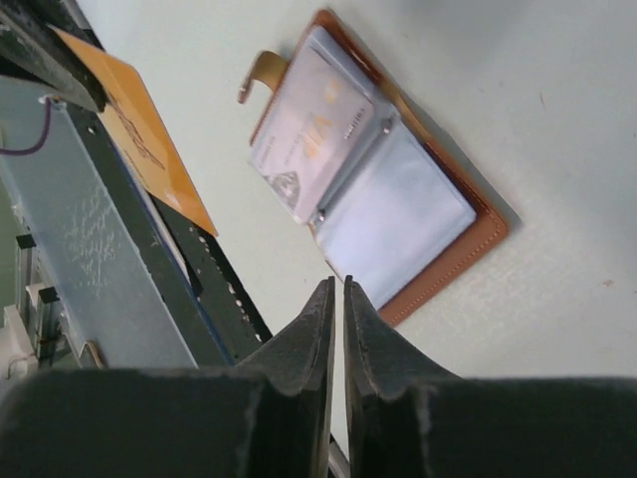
Estimate the real-world distance between the spot at pixel (374, 51) and the spot at pixel (89, 156). -> 43.5 centimetres
Estimate the real-world distance between the spot at pixel (35, 106) and the spot at pixel (364, 227). -> 64.0 centimetres
Estimate the real-world distance between the spot at pixel (65, 346) and the spot at pixel (366, 271). -> 90.7 centimetres
Tell me the distance from the viewpoint to the spot at pixel (374, 51). -> 21.9 centimetres
Determine whether the spot at pixel (366, 271) or the spot at pixel (89, 156) is closer to the camera. -> the spot at pixel (366, 271)
Say the depth of the spot at pixel (65, 346). -> 92.8 centimetres
